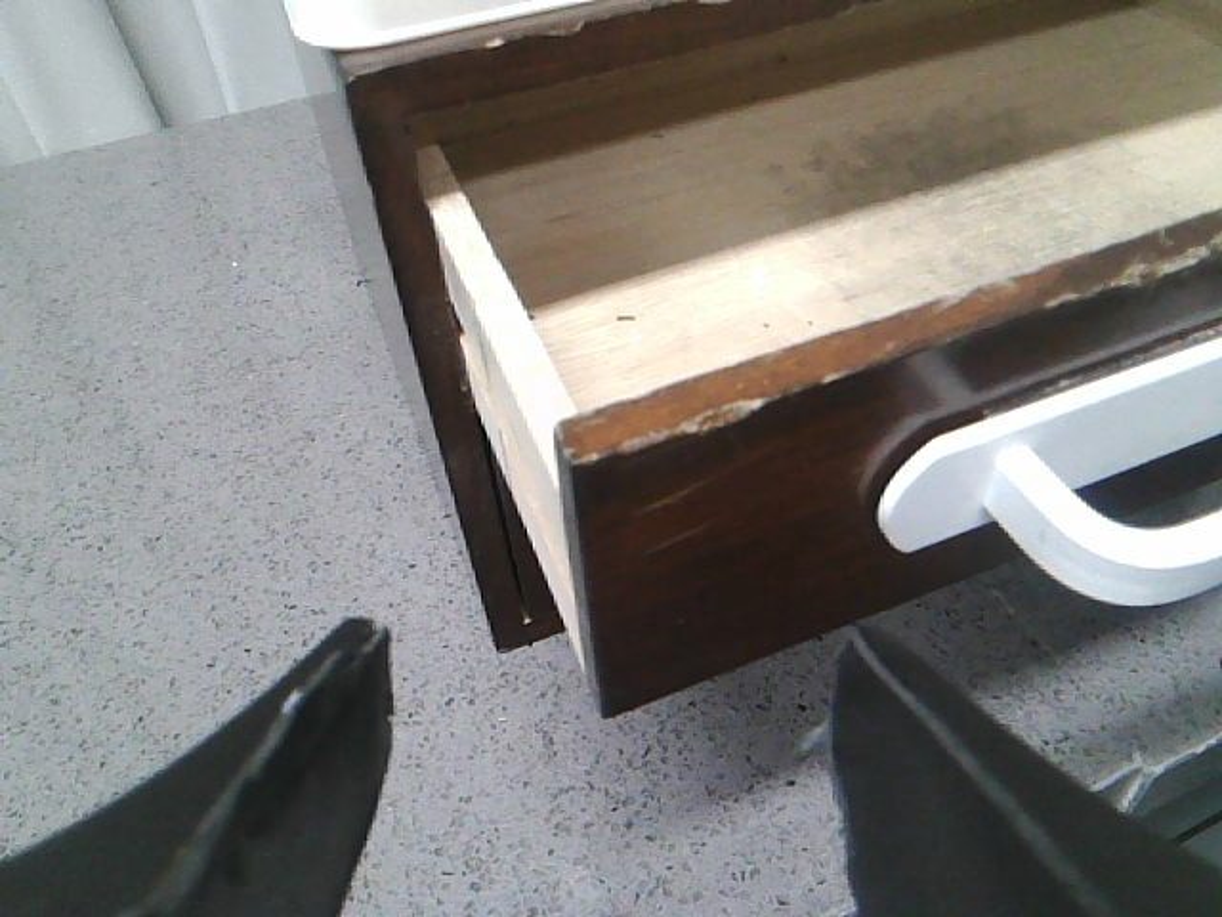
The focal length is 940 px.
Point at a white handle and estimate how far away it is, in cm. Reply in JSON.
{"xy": [1012, 469], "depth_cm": 16.3}
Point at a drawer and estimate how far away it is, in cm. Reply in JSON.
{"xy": [753, 266], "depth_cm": 29.1}
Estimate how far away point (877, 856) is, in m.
0.099
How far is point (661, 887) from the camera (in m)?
0.272
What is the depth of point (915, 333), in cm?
14.7
